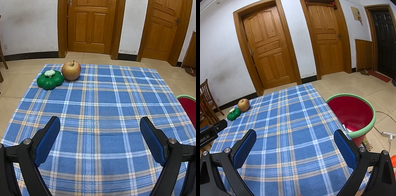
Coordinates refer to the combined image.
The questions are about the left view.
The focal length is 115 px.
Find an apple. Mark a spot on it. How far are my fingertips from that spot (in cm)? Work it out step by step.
Where the fingertips would meet: at (100, 116), depth ≈ 13.1 cm
Apple: at (71, 71), depth ≈ 37.1 cm
Ahead = object depth - fingertip depth = 37.1 - 13.1 = 24.0 cm
Right of the fingertips ≈ -9.9 cm
Down from the fingertips ≈ -8.6 cm
Straight-line distance = √(ahead² + right² + down²) = √(24.0² + (-9.9)² + (-8.6)²) = 27.3 cm
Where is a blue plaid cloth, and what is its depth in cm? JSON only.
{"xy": [102, 105], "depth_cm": 32.1}
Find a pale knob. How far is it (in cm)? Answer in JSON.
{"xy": [50, 73], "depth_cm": 35.7}
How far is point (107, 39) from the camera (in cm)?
188.6
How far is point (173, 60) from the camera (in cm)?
202.0
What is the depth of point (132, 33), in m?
1.64
